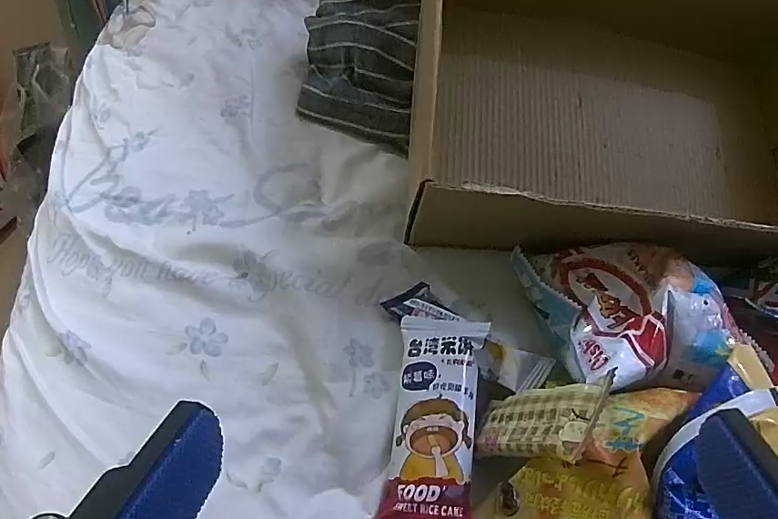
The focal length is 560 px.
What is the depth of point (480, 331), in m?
0.252
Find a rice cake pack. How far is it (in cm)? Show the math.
Location: (435, 426)
Edge pixels: (395, 419), (474, 430)
Size in the image = √((474 - 395)² + (430 - 419)²) = 80 px
Physical size ≈ 3.5 cm
Depth = focal length · physical size / size in the image = 560 · 3.5 / 80 = 24.5 cm
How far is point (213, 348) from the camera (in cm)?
25.8
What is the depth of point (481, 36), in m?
0.363
